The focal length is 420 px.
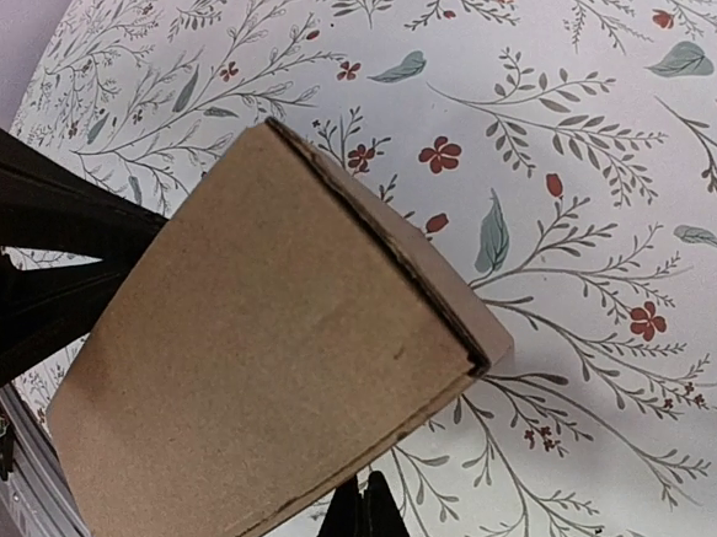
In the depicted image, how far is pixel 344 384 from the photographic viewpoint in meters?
0.06

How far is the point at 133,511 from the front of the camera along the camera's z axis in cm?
7.6

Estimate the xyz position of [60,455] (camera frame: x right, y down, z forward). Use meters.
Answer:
(-0.084, 0.053, 0.090)

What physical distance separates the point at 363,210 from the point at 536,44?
0.491 ft

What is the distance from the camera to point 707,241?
120mm

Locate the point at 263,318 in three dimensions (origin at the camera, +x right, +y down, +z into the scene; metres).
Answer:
(-0.016, 0.008, 0.069)

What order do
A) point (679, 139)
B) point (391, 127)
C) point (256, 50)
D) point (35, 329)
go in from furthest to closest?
point (256, 50)
point (391, 127)
point (679, 139)
point (35, 329)

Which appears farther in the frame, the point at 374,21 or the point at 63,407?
the point at 374,21

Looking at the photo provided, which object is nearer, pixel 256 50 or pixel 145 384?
pixel 145 384

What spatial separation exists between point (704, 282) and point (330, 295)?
0.14m

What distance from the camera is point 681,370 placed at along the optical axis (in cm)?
11.8

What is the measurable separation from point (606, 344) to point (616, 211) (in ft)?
0.16

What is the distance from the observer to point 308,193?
6.9cm

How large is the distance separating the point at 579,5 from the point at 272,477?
0.704ft

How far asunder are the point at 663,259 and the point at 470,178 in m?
0.08

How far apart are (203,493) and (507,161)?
0.496 feet

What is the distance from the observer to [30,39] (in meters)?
0.40

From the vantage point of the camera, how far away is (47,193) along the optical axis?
0.07 metres

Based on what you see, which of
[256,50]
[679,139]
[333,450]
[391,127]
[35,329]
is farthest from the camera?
[256,50]

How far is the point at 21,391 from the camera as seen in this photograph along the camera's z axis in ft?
0.95

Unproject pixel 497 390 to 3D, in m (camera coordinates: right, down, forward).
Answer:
(0.052, 0.045, 0.146)

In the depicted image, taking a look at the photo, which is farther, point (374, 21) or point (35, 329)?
point (374, 21)

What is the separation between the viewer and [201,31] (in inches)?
9.76
